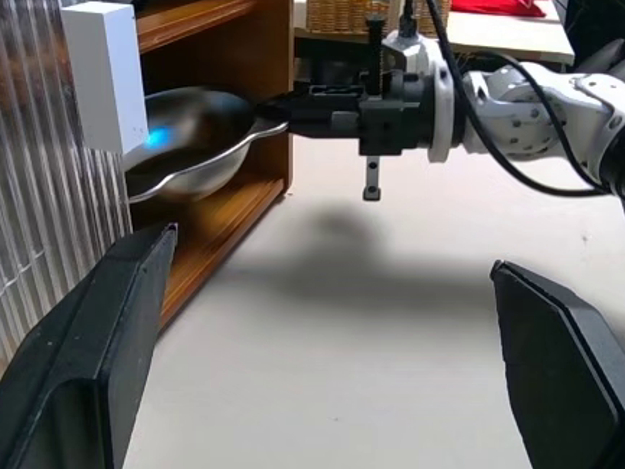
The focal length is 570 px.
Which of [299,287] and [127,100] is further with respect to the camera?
[299,287]

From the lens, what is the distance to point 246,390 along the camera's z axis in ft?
0.987

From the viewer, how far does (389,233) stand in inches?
17.19

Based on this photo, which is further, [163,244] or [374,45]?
[374,45]

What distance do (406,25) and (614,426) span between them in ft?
1.212

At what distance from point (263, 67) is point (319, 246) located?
0.455 ft

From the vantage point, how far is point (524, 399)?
96 mm

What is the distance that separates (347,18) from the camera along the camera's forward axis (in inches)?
37.56

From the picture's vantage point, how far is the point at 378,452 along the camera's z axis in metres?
0.270

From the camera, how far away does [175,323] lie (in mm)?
342

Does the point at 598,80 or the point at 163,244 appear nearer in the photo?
the point at 163,244

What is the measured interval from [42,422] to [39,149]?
16.5 cm

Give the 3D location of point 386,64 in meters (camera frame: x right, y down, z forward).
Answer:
(0.049, -0.115, 0.379)

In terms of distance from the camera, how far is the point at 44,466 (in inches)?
2.55

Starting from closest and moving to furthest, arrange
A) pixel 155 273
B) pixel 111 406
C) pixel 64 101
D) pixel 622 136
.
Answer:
pixel 111 406 → pixel 155 273 → pixel 64 101 → pixel 622 136

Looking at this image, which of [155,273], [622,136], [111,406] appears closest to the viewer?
[111,406]

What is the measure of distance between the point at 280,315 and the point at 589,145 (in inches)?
8.51

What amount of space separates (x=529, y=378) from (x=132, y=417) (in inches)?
2.50

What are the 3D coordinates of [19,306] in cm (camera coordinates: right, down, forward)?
(-11.1, 2.7, 21.2)

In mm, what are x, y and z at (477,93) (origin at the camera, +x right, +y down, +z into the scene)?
(103, -89, 356)

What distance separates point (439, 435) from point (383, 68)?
9.08 inches

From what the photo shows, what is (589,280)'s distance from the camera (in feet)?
1.277

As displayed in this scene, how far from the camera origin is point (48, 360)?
0.069 m
